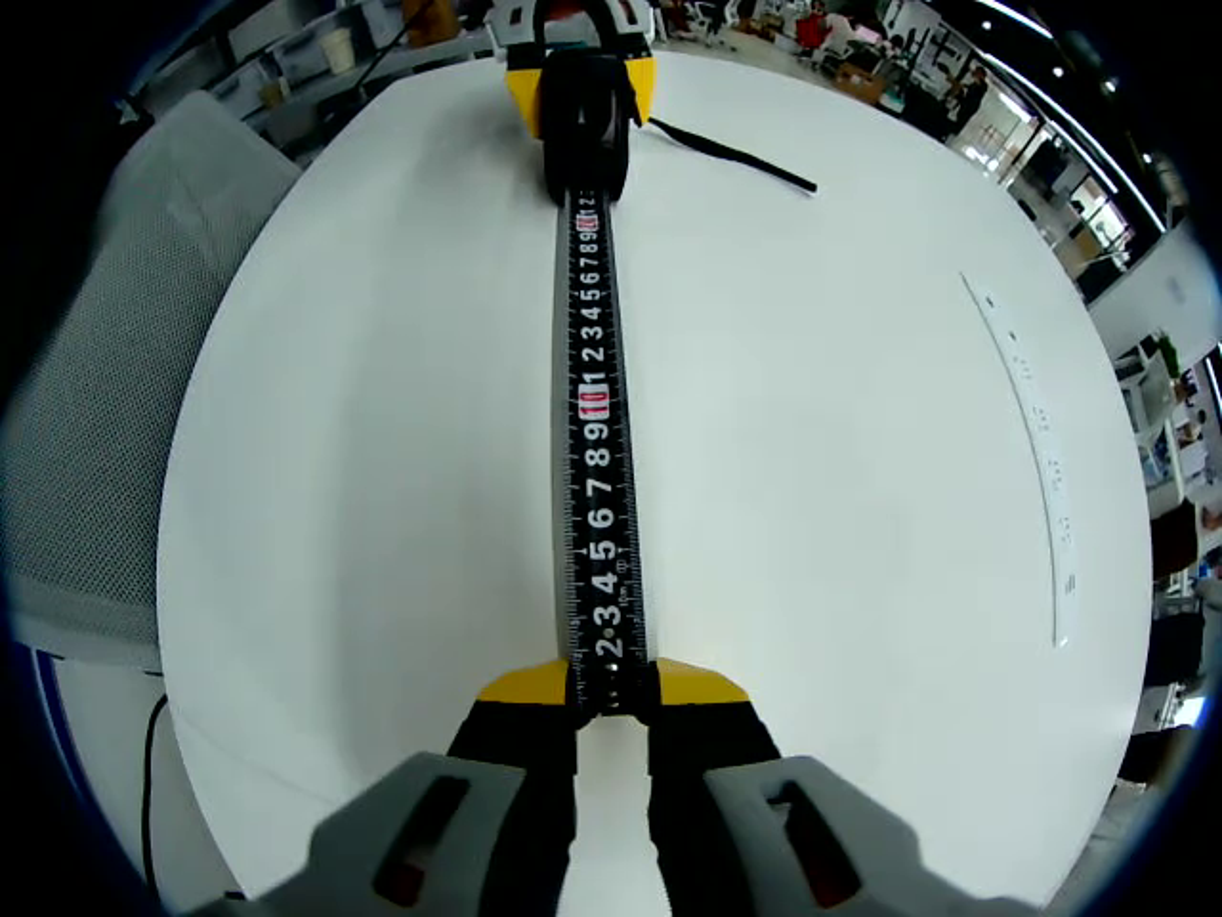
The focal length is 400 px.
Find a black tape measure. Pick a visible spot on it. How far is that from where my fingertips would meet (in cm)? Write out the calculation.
Where the fingertips would meet: pixel (630, 658), depth: about 12.5 cm
Black tape measure: pixel (604, 602), depth: about 11.6 cm
Ahead = object depth - fingertip depth = 11.6 - 12.5 = -0.9 cm
Right of the fingertips: about -0.8 cm
Down from the fingertips: about -2.4 cm
Distance = sqrt(ahead^2 + right^2 + down^2) = sqrt((-0.9)^2 + (-0.8)^2 + (-2.4)^2) = 2.7 cm
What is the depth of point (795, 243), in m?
0.19
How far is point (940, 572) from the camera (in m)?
0.14
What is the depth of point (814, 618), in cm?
13.1
